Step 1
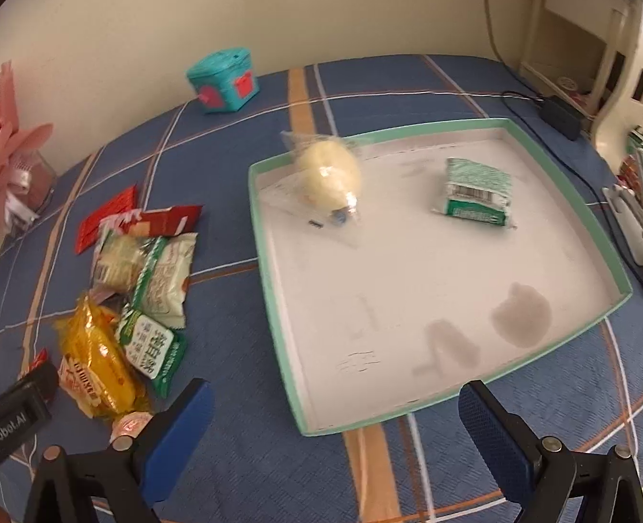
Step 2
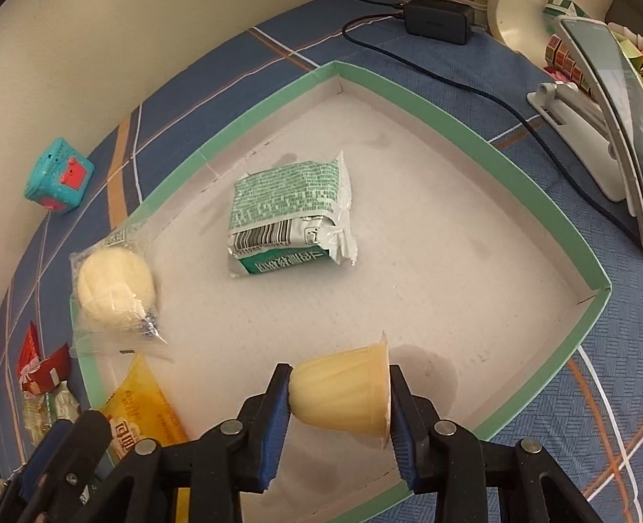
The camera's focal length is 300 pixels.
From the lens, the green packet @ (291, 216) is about 5.5 inches away.
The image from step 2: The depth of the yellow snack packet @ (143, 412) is 4.8 inches.
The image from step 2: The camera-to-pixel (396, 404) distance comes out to 3.4 inches.
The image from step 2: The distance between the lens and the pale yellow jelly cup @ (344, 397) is 3.5 inches.
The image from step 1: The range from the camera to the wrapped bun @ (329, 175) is 8.3 inches.
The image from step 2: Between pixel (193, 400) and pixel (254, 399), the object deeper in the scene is pixel (193, 400).
